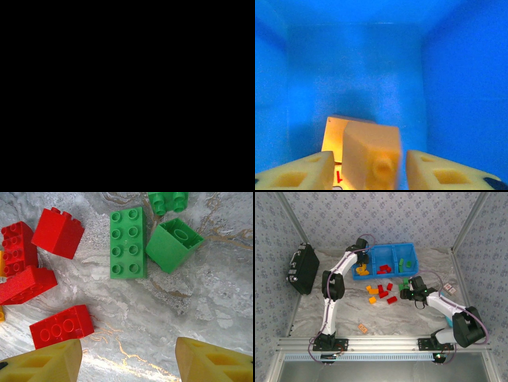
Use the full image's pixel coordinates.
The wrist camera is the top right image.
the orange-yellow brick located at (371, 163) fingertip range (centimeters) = 1.1
